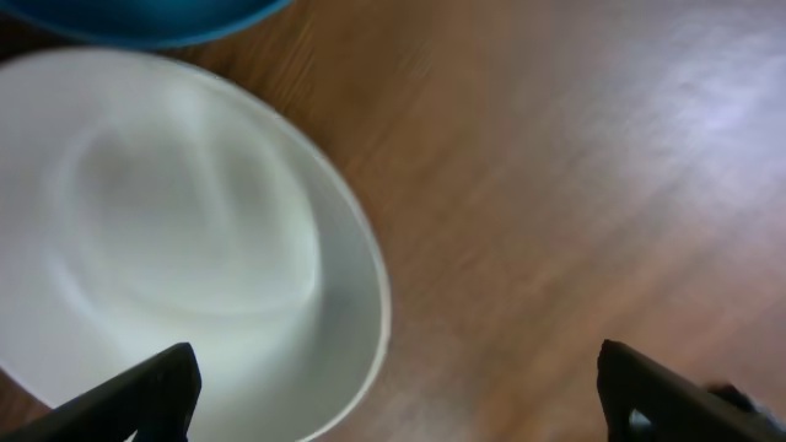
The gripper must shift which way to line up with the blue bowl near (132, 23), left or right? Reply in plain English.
In the photo, the blue bowl near (132, 23) is found to the left of the gripper.
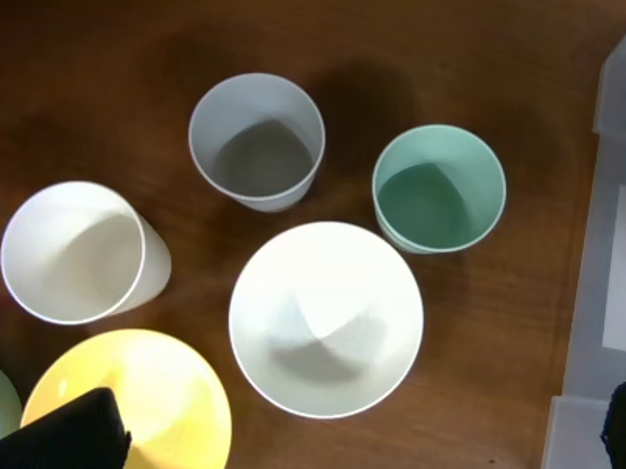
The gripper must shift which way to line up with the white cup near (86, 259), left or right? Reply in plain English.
In the photo, the white cup near (86, 259) is found to the left of the gripper.
